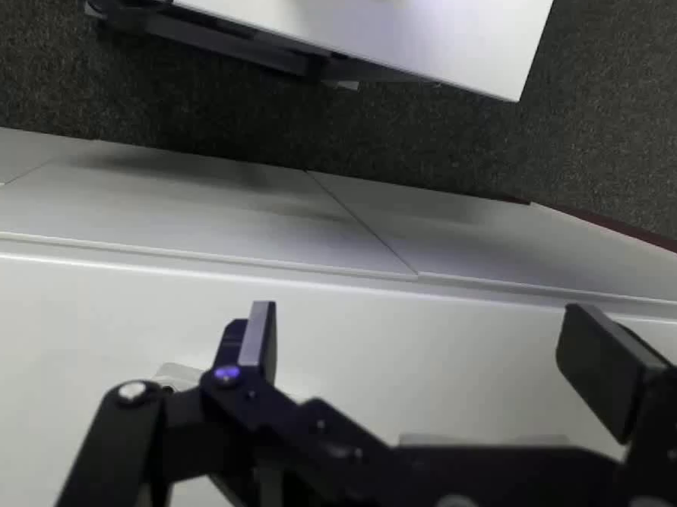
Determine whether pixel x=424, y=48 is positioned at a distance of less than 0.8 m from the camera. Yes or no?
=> yes
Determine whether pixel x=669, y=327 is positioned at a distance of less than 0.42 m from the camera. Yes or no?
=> no
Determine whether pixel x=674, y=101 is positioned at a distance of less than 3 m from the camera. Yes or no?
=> yes
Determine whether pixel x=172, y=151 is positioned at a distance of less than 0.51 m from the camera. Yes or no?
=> no
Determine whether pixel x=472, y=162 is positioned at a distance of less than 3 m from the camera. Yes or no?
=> yes
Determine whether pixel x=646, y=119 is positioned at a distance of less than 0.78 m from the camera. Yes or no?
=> no
